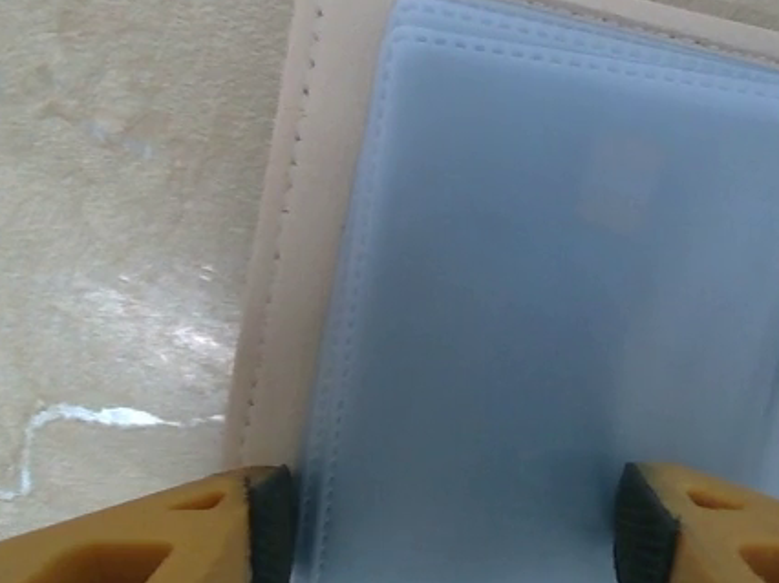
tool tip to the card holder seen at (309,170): 1.8 inches.
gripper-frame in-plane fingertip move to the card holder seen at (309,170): 0.8 inches left, 1.5 inches up.
